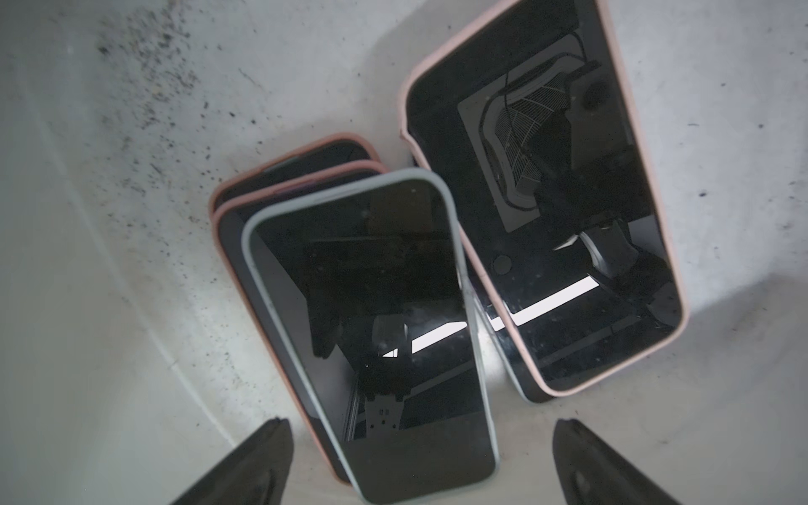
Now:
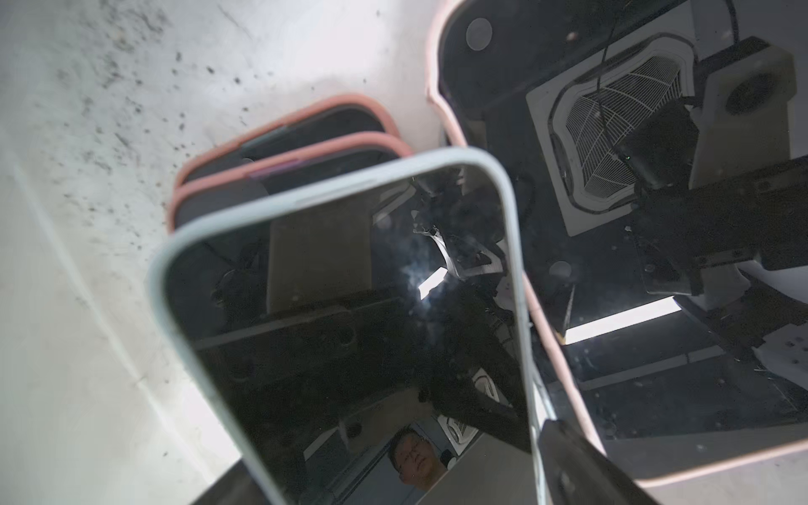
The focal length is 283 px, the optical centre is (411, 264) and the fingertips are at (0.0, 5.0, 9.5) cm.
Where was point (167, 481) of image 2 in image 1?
[200, 446]
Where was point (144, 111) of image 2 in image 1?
[176, 146]
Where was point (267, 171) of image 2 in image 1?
[289, 189]
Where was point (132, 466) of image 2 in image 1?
[175, 432]
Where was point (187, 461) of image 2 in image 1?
[215, 429]
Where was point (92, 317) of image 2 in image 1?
[134, 313]
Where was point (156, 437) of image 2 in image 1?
[190, 409]
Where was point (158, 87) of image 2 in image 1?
[188, 128]
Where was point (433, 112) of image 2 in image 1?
[404, 144]
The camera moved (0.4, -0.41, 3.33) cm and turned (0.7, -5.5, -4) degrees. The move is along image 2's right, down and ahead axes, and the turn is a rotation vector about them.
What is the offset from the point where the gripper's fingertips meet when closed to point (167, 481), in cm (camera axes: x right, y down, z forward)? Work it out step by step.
Match in image 1: (200, 446)
Lens distortion: small
Corrected for the turn = (200, 446) rotated by (-0.7, 5.5, 4) degrees = (227, 425)
Parallax in x = 227 - 167 = 60 px
Pixels from centre = 227 - 411 = -184 px
Depth = (focal length * move right - pixels from centre * move ahead) / parallax = (283 * 0.4 - (-184) * 3.33) / 60 = (113.2 - (-612.72)) / 60 = 725.92 / 60 = 12.1 cm
Right of the camera ~ -10.5 cm
Down from the camera ~ 8.7 cm
Offset = (right, down, depth) - fingertips = (-10.5, 8.7, 12.1) - (0.0, 5.0, 9.5) = (-10.5, 3.7, 2.6) cm
Between the fingers? no
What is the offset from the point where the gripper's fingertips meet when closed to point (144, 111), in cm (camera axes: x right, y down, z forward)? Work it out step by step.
Match in image 1: (176, 146)
Lens distortion: small
Corrected for the turn = (176, 146) rotated by (-0.7, 5.5, 4) degrees = (227, 144)
Parallax in x = 227 - 144 = 83 px
Pixels from centre = 227 - 411 = -184 px
Depth = (focal length * move right - pixels from centre * move ahead) / parallax = (283 * 0.4 - (-184) * 3.33) / 83 = (113.2 - (-612.72)) / 83 = 725.92 / 83 = 8.7 cm
Right of the camera ~ -8.3 cm
Down from the camera ~ -4.4 cm
Offset = (right, down, depth) - fingertips = (-8.3, -4.4, 8.7) - (0.0, 5.0, 9.5) = (-8.3, -9.4, -0.8) cm
Between the fingers? no
